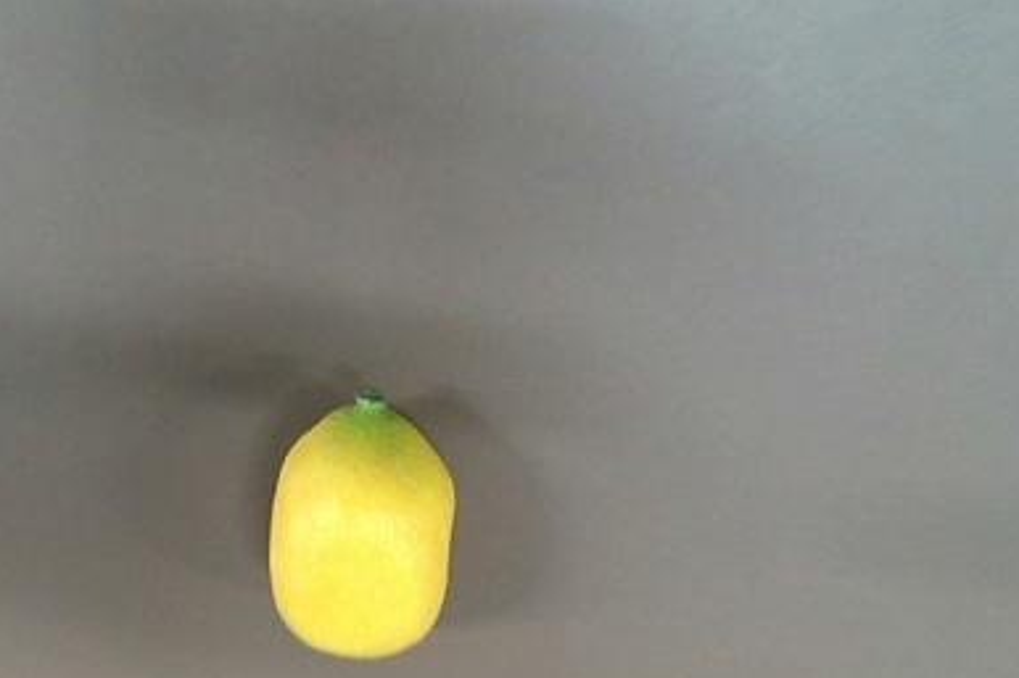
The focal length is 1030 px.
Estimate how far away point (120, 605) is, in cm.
39.8
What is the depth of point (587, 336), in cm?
32.3
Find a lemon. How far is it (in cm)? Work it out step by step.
Position in the image: (362, 507)
Opposite edges: (350, 655), (373, 392)
Span in the image = √((373 - 350)² + (655 - 392)²) = 264 px
Actual span ≈ 8.1 cm
Distance from the camera = focal length × actual span / span in the image = 1030 × 8.1 / 264 = 31.6 cm
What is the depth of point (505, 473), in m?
0.345
